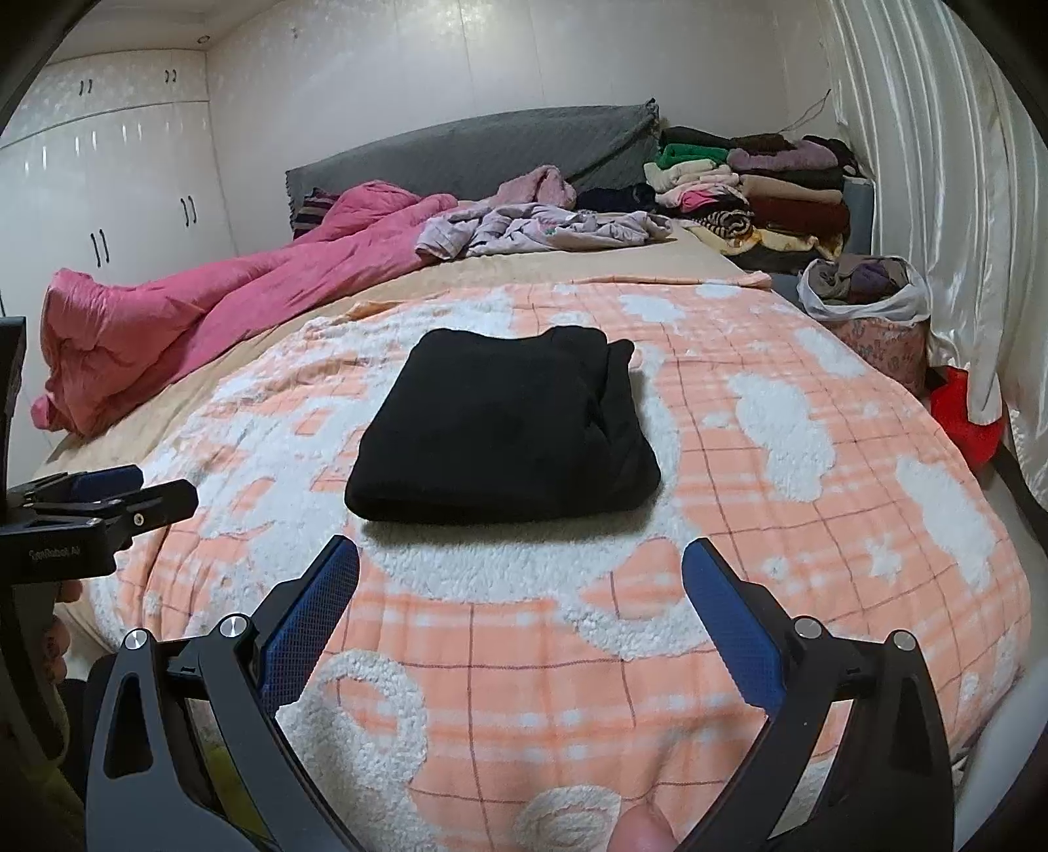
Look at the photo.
How wide does the black garment at pixel column 485, row 430 measure? Roughly is fine. Reply in plain English.
I'd say 20 cm.

I want the one farther from the camera, the black garment at pixel column 485, row 430 or the blanket at pixel column 507, row 684. Reply in plain English.
The black garment is the farther one.

please estimate depth for the grey headboard at pixel column 602, row 146
Roughly is fine. Reply in plain English.
About 165 cm from the camera.

